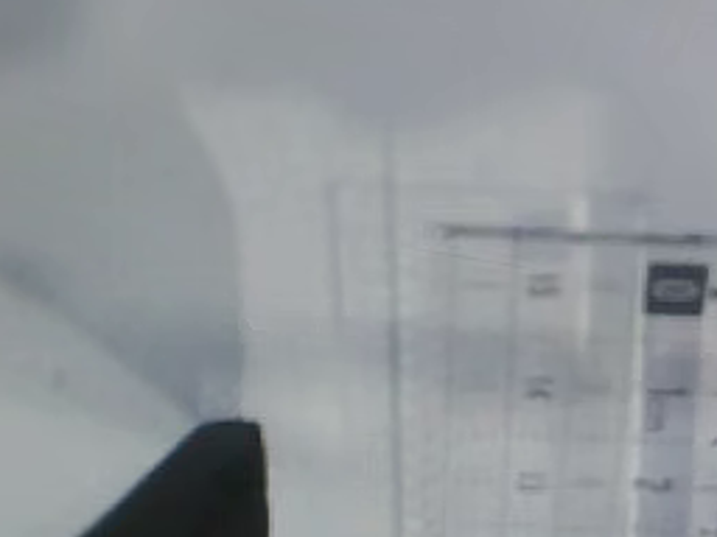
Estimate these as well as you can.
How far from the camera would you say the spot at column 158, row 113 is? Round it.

Roughly 13 cm.

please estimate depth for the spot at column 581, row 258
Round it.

Roughly 13 cm.

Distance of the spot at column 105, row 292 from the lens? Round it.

Roughly 14 cm.

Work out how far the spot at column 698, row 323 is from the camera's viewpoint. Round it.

Roughly 13 cm.

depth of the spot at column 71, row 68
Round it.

Roughly 13 cm.

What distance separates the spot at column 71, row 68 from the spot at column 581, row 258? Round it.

Roughly 5 cm.

